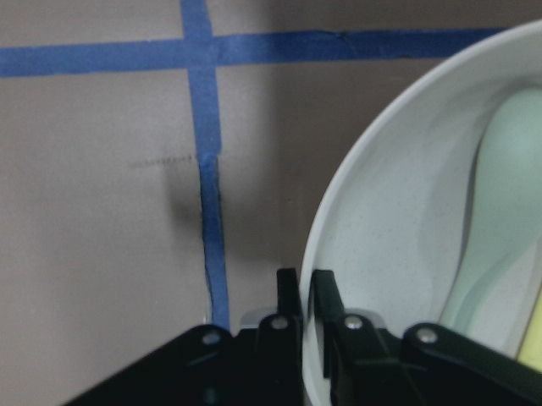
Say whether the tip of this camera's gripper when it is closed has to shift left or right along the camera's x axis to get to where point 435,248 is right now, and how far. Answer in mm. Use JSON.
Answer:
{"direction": "right", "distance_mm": 54}

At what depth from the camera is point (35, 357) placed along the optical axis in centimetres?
18.3

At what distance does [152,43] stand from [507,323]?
0.187 metres

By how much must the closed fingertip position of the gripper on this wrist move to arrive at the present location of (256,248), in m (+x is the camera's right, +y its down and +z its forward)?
(-0.021, -0.019, 0.011)

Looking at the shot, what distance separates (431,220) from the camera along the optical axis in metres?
0.160

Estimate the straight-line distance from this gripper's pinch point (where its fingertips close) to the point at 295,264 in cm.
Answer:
1.9

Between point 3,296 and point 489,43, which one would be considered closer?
point 489,43

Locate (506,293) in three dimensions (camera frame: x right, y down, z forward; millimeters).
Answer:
(98, 39, 170)

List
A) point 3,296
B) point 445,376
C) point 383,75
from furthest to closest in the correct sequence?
point 3,296 > point 383,75 > point 445,376

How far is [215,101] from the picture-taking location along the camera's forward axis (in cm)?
14.9

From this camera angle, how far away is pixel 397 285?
17.0 centimetres

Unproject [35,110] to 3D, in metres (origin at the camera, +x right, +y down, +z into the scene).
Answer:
(-0.090, -0.034, 0.146)

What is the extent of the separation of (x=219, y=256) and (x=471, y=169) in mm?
107

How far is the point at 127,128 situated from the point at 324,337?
104mm

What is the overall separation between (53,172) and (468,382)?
156mm

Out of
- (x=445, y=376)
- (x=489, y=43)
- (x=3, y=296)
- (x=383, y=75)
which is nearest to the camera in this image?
(x=445, y=376)

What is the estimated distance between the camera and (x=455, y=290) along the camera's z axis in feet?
0.559

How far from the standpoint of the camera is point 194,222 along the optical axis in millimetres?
165

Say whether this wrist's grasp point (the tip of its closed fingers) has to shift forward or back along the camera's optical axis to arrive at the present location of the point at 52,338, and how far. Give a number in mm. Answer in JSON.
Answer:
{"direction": "forward", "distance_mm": 21}

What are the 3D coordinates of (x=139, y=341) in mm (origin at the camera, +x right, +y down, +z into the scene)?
(-64, 65, 183)

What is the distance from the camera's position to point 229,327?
183 mm

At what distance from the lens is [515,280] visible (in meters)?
0.169

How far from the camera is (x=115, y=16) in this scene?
0.451 feet

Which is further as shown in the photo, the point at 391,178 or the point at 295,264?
the point at 295,264

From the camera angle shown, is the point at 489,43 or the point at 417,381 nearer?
the point at 417,381

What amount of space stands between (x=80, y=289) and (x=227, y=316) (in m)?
0.065

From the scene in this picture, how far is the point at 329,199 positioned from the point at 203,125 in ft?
0.182
